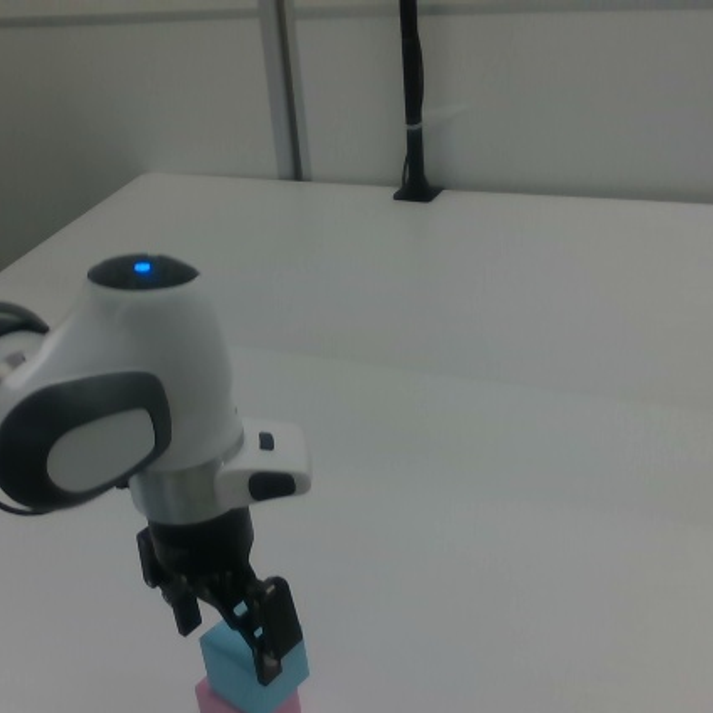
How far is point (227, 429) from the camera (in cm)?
67.7
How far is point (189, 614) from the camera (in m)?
0.837
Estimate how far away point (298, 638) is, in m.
0.751
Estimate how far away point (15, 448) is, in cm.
58.3
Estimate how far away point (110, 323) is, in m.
0.605
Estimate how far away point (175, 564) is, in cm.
72.5
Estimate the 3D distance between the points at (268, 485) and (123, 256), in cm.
18.1
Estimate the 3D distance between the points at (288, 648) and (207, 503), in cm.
13.8
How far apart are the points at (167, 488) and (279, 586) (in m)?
0.120
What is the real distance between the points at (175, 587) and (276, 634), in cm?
9.9
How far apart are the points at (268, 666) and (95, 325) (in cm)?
31.4
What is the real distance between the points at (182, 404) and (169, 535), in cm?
11.5
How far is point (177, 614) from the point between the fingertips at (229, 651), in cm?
5.1
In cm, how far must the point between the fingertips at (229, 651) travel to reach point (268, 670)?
5.5
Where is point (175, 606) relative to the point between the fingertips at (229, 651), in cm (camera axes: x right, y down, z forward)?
-4.3, -3.6, 0.2
